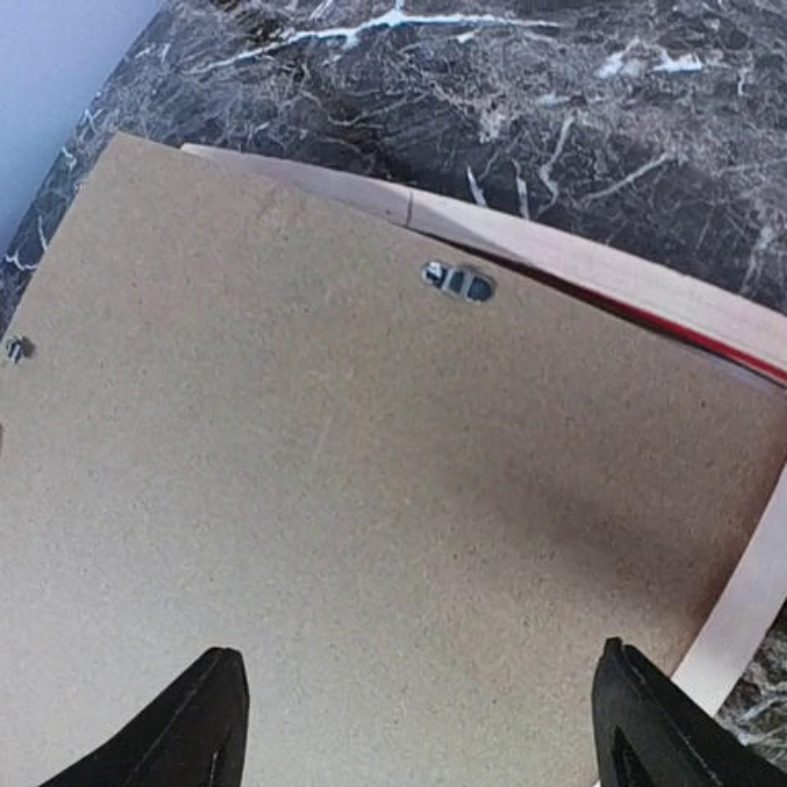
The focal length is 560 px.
- how much do i slide the jaws over and up or down so they're lined up on the dark marble at pixel x=758, y=146
- Right by 0.119 m, up by 0.097 m
- how far ahead of the gripper tips is the dark marble at pixel x=758, y=146 along its axis
- 0.120 m
